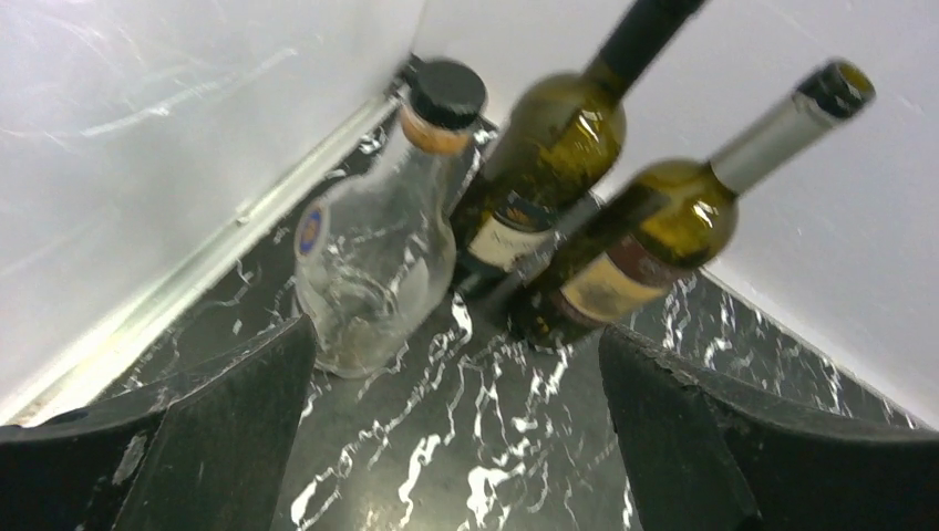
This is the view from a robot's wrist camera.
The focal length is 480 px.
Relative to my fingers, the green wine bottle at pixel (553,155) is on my right.
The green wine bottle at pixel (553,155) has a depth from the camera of 28.4 centimetres.
